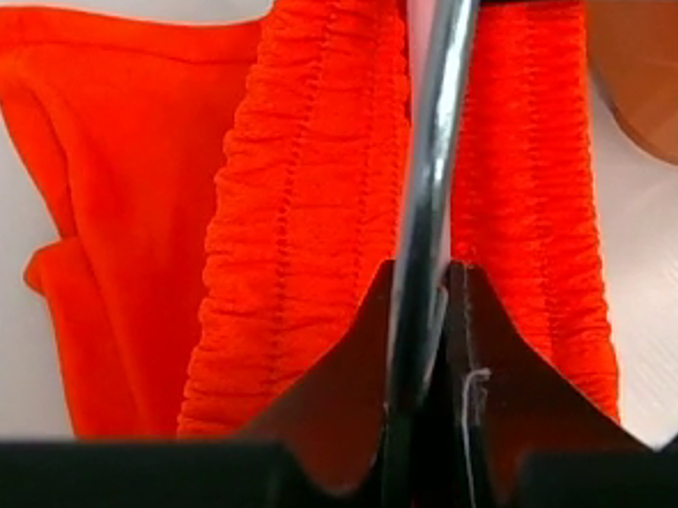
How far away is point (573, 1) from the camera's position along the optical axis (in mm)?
208

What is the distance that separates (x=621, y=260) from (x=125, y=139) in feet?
0.934

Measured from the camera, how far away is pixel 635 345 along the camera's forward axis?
1.610ft

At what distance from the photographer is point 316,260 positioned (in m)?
0.183

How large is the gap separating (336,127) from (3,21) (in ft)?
1.251

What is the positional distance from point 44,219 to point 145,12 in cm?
13.2

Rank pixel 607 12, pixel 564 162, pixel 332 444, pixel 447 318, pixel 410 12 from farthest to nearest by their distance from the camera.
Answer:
pixel 607 12, pixel 564 162, pixel 410 12, pixel 447 318, pixel 332 444

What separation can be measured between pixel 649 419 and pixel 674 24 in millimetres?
215

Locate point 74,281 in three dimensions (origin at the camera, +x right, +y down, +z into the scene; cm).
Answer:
(-13.1, 1.3, 47.3)

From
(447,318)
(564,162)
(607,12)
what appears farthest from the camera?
(607,12)

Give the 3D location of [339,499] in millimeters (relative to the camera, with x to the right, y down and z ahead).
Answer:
(0, 11, 43)

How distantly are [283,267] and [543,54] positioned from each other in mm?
83

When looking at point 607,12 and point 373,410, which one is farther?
point 607,12

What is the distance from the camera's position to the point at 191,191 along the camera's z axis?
49.6 centimetres

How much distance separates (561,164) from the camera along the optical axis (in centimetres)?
20.8

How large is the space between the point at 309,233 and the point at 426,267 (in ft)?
0.203

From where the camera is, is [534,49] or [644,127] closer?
[534,49]

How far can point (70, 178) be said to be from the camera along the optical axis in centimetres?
48.2

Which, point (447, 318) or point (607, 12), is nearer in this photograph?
point (447, 318)

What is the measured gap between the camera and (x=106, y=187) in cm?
48.5

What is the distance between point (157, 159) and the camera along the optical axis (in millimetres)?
498

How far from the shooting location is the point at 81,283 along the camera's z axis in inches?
18.61

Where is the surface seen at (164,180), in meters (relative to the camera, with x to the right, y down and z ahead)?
(-0.093, -0.041, 0.495)
